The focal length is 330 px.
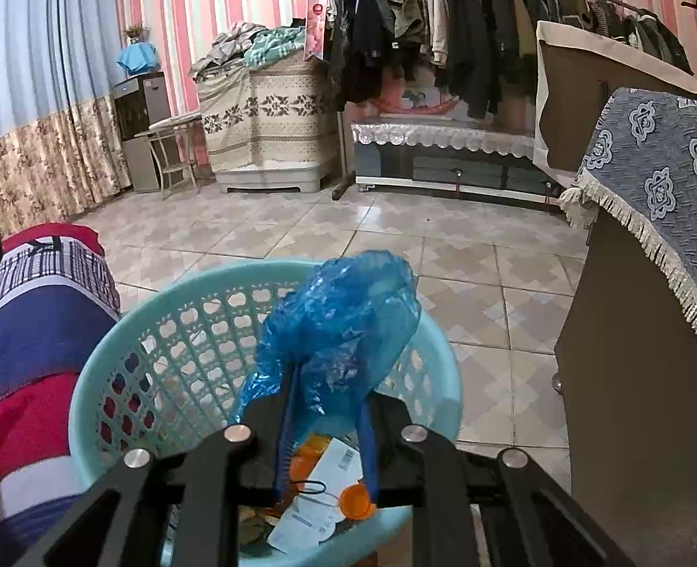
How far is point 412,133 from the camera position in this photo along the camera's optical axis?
5.409ft

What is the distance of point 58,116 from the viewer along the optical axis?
1620 mm

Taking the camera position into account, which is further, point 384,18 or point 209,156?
point 209,156

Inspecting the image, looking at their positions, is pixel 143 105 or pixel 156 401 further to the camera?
pixel 143 105

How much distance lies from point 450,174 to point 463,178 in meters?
0.07

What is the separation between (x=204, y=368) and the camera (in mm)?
293

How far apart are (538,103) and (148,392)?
65.14 inches

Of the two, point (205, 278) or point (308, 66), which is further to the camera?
point (308, 66)

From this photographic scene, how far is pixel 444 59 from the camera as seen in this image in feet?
4.14

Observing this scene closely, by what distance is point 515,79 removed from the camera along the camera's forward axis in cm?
135.6

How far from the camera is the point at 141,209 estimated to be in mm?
2046

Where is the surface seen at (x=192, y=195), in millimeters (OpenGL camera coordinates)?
(-1107, 634, -2147)

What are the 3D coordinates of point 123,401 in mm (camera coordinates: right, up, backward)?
(-167, -90, -198)

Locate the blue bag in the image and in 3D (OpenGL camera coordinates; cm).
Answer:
(344,322), at (-0.1, -1.2, -10.1)

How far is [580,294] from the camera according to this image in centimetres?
59.5

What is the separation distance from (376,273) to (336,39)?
5.571 feet

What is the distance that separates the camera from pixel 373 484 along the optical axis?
0.06 metres

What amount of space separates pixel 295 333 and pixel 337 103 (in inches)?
66.02
